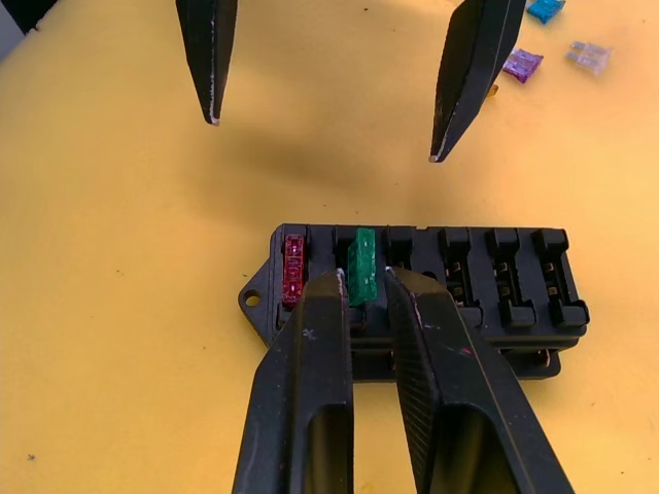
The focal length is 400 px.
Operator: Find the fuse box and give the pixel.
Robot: 428,255
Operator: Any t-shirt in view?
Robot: no
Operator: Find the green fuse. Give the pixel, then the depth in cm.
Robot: 360,267, 12 centimeters
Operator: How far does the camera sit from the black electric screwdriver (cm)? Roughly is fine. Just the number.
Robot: not in the image
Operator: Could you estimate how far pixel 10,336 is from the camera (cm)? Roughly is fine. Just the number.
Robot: 12
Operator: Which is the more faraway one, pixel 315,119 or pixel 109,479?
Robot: pixel 315,119
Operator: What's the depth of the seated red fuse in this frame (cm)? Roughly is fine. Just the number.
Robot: 12
